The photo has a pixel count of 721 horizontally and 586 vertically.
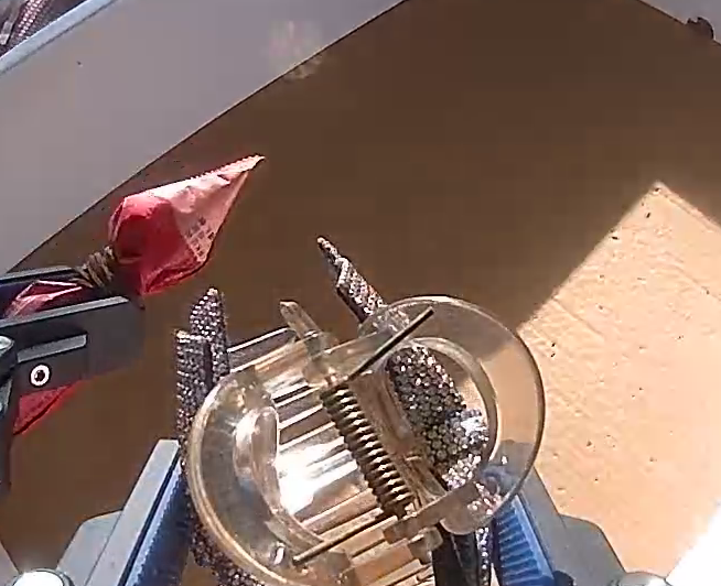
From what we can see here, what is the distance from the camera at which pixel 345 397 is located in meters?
0.110

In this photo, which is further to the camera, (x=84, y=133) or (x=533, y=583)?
(x=84, y=133)

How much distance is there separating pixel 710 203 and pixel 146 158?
27.0 centimetres

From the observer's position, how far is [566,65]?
1.100 ft

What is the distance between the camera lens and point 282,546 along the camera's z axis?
0.313ft

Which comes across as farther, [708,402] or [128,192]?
[128,192]

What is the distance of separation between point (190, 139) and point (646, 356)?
9.38 inches

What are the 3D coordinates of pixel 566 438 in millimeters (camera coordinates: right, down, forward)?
(73, 52, 231)

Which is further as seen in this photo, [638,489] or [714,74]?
[714,74]

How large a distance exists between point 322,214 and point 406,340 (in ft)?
0.626

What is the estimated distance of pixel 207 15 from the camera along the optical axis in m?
0.293

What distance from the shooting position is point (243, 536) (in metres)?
0.095

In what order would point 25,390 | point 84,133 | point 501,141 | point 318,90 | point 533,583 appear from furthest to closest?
1. point 318,90
2. point 501,141
3. point 84,133
4. point 25,390
5. point 533,583

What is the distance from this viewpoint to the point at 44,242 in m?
0.306

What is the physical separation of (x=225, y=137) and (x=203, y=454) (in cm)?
25.5

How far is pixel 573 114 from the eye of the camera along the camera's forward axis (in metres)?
0.315

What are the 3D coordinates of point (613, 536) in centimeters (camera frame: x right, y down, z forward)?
(8.7, 8.3, 21.0)

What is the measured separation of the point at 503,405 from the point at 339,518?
3.1 cm

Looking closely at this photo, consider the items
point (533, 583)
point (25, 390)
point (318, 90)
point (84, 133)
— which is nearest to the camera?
point (533, 583)

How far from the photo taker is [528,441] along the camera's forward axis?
0.334ft

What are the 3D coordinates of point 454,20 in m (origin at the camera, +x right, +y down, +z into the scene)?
(0.055, -0.155, 0.364)

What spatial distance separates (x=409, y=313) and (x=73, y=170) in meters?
0.236

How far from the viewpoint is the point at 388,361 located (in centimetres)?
11.3
